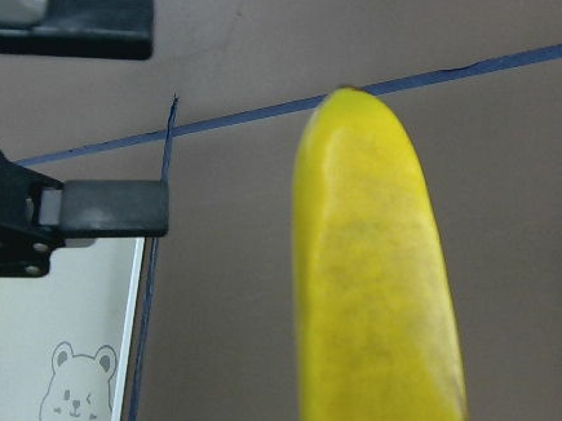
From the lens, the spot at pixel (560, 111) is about 0.373 metres away.
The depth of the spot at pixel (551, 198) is 0.365 metres.
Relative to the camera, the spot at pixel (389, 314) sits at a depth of 0.118 metres.
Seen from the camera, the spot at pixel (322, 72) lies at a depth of 0.503 metres.
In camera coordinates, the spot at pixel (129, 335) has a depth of 0.569 metres.
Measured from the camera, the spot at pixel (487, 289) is 0.376 metres away.
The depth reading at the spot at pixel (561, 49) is 0.382 metres.
